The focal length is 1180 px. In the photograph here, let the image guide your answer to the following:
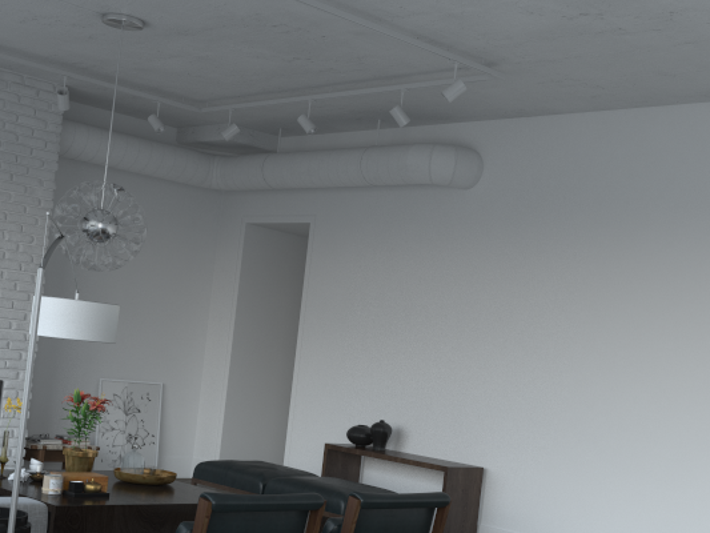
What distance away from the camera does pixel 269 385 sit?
37.4 feet

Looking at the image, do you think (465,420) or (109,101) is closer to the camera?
(465,420)

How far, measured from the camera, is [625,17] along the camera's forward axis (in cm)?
610

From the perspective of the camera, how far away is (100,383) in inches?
419

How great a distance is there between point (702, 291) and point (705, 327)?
24cm

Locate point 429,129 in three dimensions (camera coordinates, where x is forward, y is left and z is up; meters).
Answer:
(9.51, -0.60, 1.09)

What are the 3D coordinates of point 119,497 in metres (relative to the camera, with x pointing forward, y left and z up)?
(6.70, 1.31, -1.30)

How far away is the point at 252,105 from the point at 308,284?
5.99ft

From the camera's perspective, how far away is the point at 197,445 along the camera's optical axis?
11.3 metres

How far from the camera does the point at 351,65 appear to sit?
791cm

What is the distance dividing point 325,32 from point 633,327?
2.77m

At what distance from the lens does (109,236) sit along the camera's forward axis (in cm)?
717

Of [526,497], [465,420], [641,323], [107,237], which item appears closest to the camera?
[107,237]

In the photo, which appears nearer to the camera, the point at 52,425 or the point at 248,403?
the point at 52,425

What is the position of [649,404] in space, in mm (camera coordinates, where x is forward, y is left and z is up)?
(7601, -1935, -904)

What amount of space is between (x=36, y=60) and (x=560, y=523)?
5058 mm

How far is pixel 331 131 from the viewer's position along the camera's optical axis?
10.3 meters

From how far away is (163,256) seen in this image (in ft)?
36.4

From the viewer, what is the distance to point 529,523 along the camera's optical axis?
8.21 m

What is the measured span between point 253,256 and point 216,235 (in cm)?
47

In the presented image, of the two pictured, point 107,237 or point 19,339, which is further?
point 19,339

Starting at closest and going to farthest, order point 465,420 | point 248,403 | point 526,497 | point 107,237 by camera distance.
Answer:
1. point 107,237
2. point 526,497
3. point 465,420
4. point 248,403

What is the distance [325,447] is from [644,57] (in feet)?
13.5
